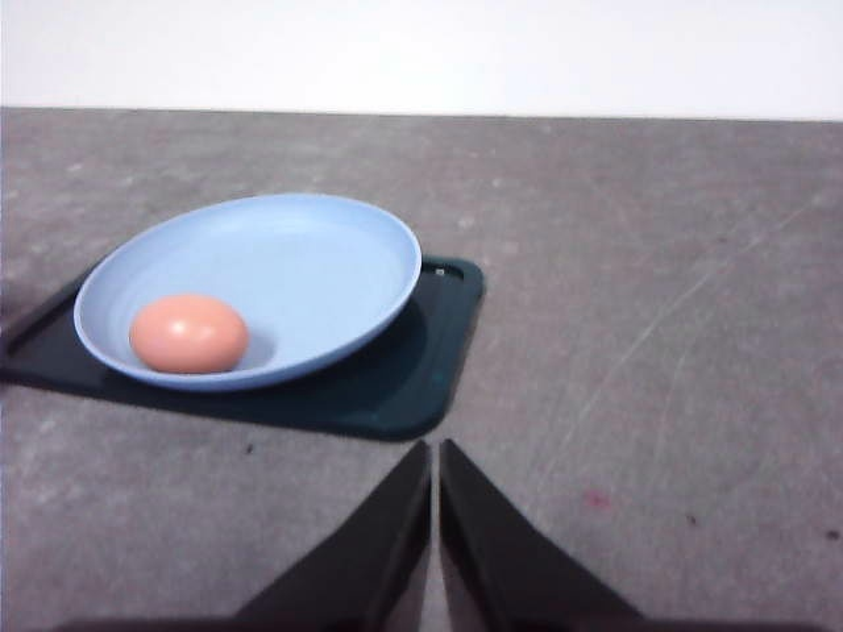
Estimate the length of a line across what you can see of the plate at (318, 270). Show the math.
Real size ≈ 19.0 cm
Edge pixels: (77, 329), (421, 256)
Size in pixels = sqrt((421 - 77)^2 + (329 - 256)^2) = 352 px
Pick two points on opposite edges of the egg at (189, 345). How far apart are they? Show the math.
Real size ≈ 4.2 cm
Edge pixels: (189, 294), (189, 373)
Size in pixels = 373 - 294 = 79 px
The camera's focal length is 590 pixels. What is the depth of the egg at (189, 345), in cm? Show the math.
Distance from the camera = focal length * real size / size in pixels = 590 * 4.2 / 79 = 31.4 cm
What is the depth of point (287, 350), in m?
0.334
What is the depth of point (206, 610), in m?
0.218
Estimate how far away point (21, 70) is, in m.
0.772
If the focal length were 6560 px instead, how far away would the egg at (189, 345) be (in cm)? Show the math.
Distance from the camera = focal length * real size / size in pixels = 6560 * 4.2 / 79 = 348.8 cm
